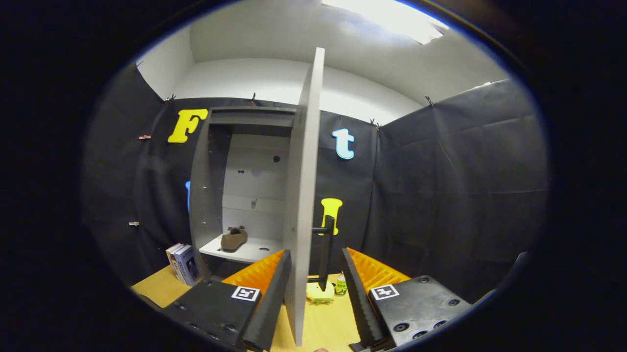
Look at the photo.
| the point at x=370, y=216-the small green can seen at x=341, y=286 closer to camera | small green can seen at x=341, y=286 |
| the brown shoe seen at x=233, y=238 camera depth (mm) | 539 |
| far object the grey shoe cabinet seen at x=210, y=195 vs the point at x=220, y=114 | grey shoe cabinet seen at x=210, y=195 |
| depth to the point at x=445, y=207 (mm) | 611 |
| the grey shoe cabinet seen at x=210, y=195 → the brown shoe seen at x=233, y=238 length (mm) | 236 |
